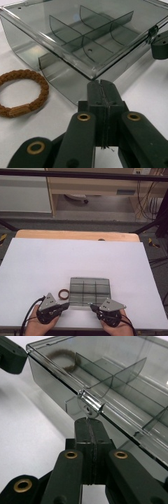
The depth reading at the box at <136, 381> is 19.4 centimetres.
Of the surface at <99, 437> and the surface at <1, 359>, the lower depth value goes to the surface at <99, 437>.
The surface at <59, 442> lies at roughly 13.7 centimetres from the camera.
